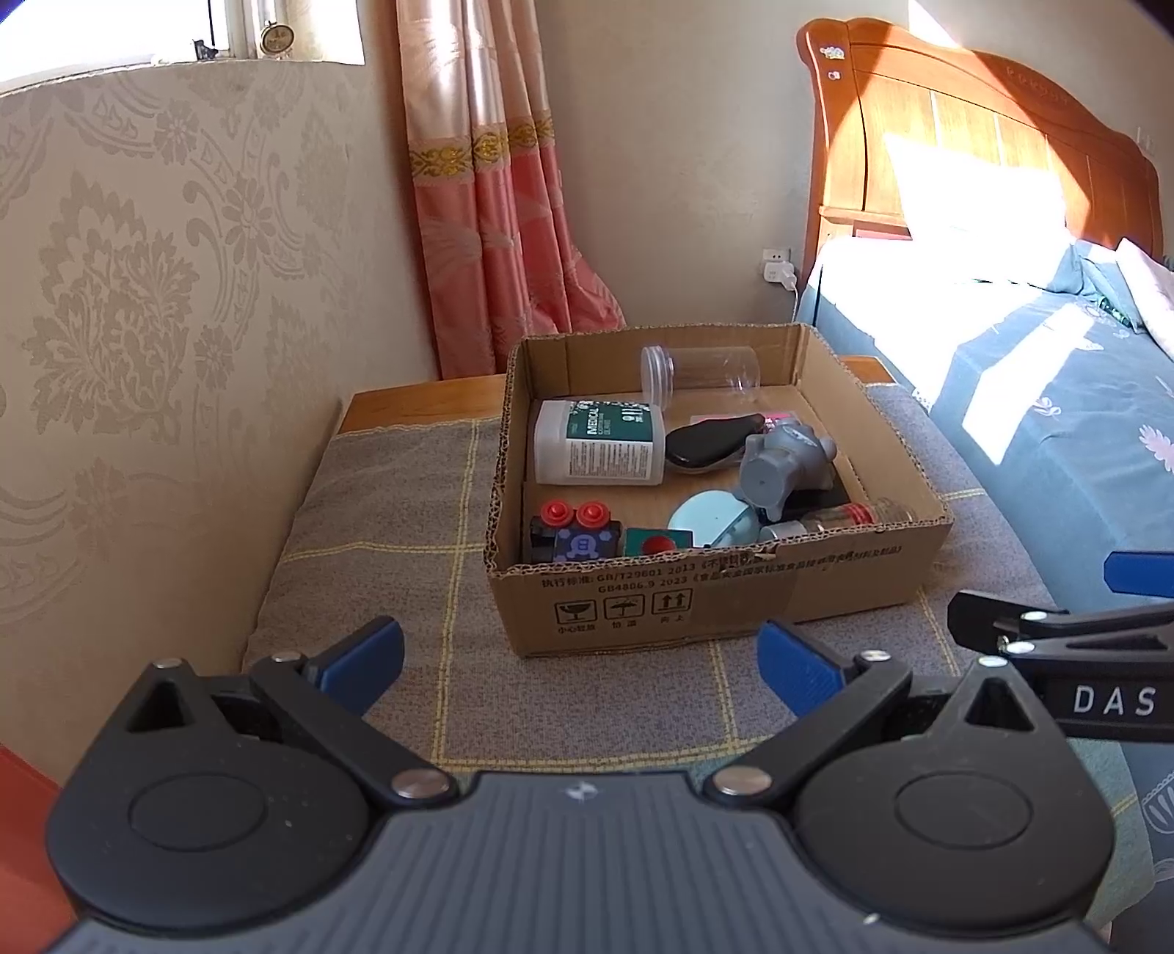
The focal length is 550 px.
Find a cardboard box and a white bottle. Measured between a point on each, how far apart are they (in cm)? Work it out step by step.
Cardboard box: at (695, 594), depth ≈ 26.5 cm
White bottle: at (585, 442), depth ≈ 34.1 cm
Gap across the image ≈ 9.8 cm
Depth gap = 34.1 - 26.5 = 7.6 cm
Total distance = √(gap across the image² + depth gap²) = √(9.8² + 7.6²) = 12.4 cm
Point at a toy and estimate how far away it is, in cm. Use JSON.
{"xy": [789, 459], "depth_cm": 29.9}
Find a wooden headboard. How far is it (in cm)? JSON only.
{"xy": [878, 81], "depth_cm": 94.2}
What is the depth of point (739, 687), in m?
0.28
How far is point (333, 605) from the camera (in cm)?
32.1
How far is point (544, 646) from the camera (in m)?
0.29
